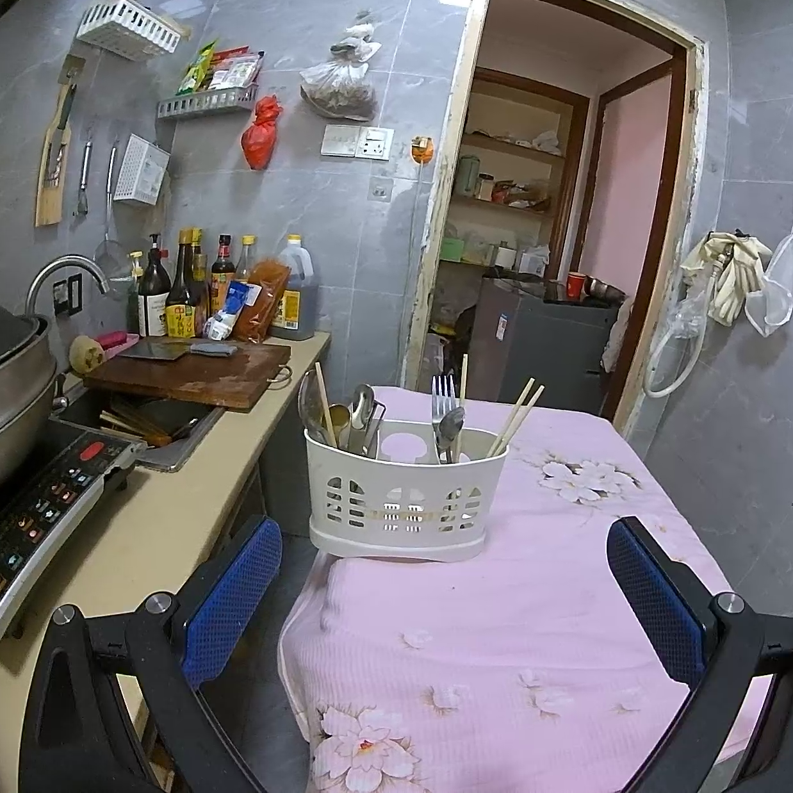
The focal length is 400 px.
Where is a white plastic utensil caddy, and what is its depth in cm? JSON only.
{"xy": [424, 508], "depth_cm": 35.2}
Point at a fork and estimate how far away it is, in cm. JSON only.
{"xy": [445, 407], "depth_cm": 39.0}
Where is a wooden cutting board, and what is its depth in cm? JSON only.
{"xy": [235, 380], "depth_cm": 59.3}
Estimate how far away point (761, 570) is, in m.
0.662
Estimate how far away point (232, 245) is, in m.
0.858
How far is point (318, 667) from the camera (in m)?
0.245
